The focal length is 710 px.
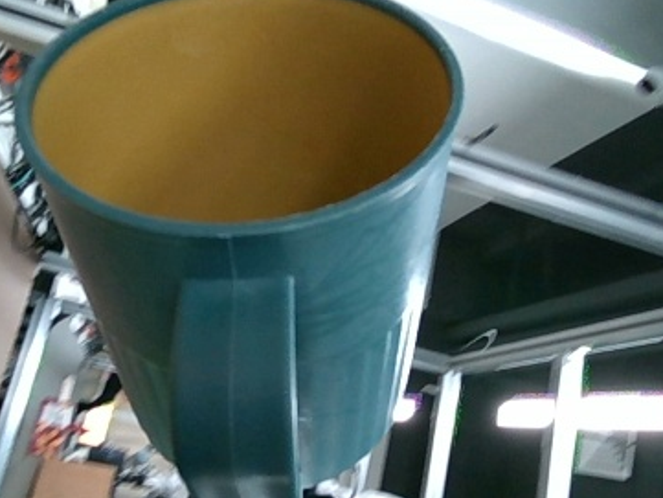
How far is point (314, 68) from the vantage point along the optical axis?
138 millimetres

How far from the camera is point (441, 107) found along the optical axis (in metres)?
0.116

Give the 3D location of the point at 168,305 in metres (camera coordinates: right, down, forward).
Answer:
(-0.023, 0.008, 0.098)

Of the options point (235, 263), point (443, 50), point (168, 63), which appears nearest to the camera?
point (235, 263)

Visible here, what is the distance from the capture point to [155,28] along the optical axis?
0.427 ft

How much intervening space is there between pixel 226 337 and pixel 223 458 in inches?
0.60

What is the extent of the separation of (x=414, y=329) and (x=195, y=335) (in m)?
0.047

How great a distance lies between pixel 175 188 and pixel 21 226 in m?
1.512

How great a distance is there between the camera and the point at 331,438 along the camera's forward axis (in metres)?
0.122

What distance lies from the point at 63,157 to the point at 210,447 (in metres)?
0.057

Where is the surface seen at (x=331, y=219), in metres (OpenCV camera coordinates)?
(0.000, -0.004, 0.089)

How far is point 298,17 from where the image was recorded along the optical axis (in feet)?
0.437

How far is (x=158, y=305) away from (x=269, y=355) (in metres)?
0.020

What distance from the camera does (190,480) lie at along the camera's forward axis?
9.1 centimetres

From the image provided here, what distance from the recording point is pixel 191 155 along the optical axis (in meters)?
0.147

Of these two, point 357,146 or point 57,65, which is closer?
point 57,65

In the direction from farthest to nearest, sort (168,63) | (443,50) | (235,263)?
(168,63) > (443,50) > (235,263)

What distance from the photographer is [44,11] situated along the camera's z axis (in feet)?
2.303

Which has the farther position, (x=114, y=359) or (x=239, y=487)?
(x=114, y=359)

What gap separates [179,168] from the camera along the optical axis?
14.6 centimetres

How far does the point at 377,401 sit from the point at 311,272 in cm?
4.0

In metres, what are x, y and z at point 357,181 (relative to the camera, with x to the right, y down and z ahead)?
(0.005, -0.014, 0.144)

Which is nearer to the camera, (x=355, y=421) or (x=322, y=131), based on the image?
(x=355, y=421)
